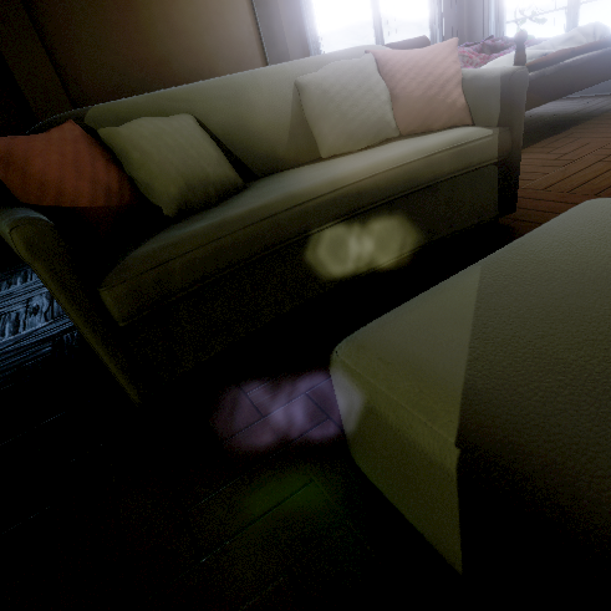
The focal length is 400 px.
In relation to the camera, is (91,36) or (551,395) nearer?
(551,395)

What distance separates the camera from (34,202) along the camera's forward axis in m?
1.20

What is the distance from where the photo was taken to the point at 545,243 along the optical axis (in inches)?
34.5

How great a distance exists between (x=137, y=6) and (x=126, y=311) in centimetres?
363

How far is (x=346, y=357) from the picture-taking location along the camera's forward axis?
28.7 inches

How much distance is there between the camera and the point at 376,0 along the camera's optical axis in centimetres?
457

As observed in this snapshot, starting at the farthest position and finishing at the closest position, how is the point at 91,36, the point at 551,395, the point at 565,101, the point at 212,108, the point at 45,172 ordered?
the point at 565,101, the point at 91,36, the point at 212,108, the point at 45,172, the point at 551,395

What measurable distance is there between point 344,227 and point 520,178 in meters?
1.60

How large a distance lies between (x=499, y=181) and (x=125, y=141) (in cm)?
153

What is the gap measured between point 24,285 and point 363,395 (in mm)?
3100

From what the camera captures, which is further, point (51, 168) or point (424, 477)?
point (51, 168)

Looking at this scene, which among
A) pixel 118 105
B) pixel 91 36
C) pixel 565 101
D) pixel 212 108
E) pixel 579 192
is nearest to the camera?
pixel 118 105

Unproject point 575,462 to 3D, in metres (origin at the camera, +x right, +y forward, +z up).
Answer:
(0.31, 0.43, -0.18)

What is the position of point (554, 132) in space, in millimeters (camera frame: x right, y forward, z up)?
(2097, 3253, 1444)

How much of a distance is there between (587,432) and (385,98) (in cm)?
172

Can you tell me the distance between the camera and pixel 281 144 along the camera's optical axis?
1.80 metres

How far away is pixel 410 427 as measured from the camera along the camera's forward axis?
58 cm

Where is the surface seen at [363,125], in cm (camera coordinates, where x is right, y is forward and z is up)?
(27, 178, 80)

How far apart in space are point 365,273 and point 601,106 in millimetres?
3733

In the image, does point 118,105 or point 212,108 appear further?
point 212,108

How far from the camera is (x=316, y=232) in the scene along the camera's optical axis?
1.47 meters

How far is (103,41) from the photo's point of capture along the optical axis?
3.52m

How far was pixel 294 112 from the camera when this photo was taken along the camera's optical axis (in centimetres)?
181
